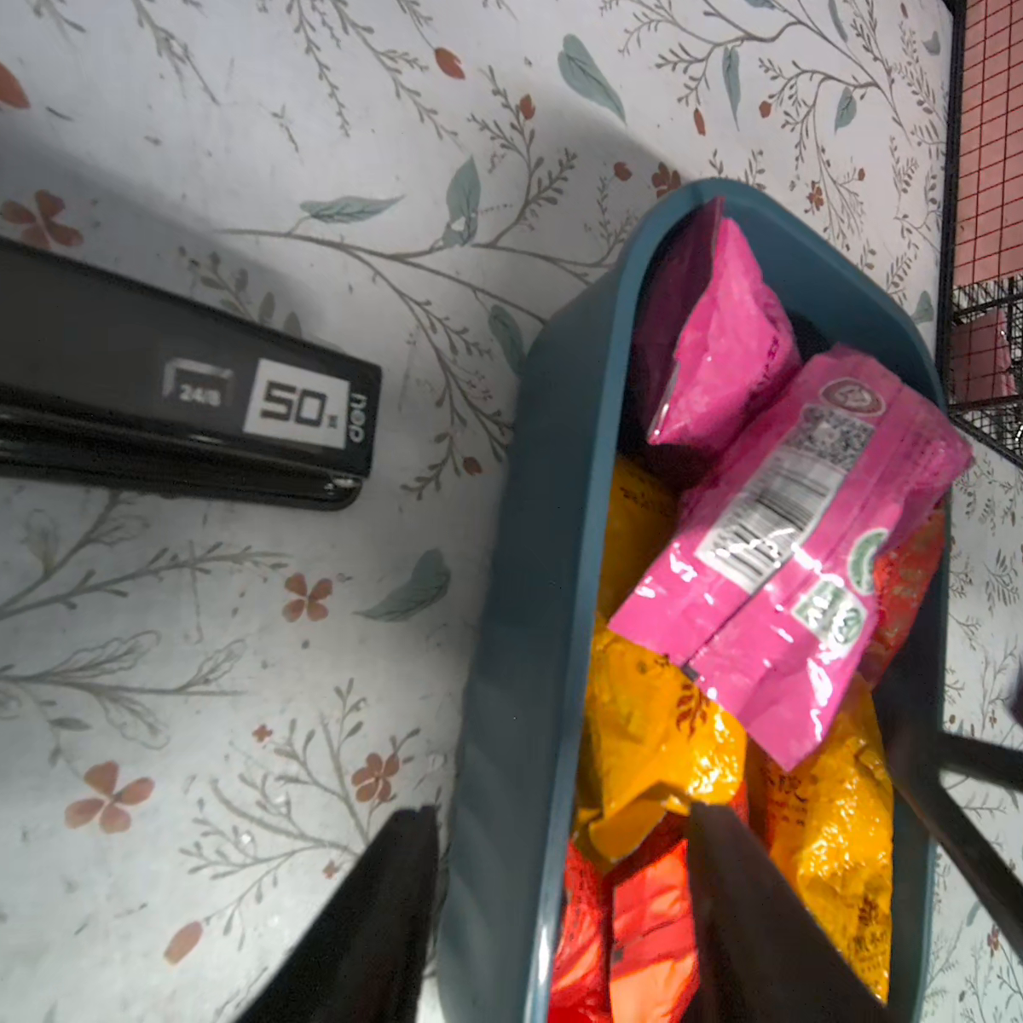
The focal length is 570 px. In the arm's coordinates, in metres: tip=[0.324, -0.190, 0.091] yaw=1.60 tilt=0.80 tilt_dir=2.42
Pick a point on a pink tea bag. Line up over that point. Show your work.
Pink tea bag: at (802, 463)
Spot straight below the gripper: (393, 730)
Error right in the image ~ 0.069 m
Error up in the image ~ 0.065 m
Image right, in the arm's axes = (cos(yaw), sin(yaw)) = (cos(1.60), sin(1.60)) = (-0.029, 1.000)
Image up, in the arm's axes = (-sin(yaw), cos(yaw)) = (-1.000, -0.029)
Move = error right * image right + error up * image up = 0.069 * (-0.029, 1.000) + 0.065 * (-1.000, -0.029) = (-0.067, 0.067) m
Goal = tip + move = (0.324, -0.190) + (-0.067, 0.067) = (0.257, -0.123) m
Length of the move = sqrt((-0.067)**2 + 0.067**2) = 0.095 m
Already lined up (within 0.02 m)? 0.095 >= 0.02, so no
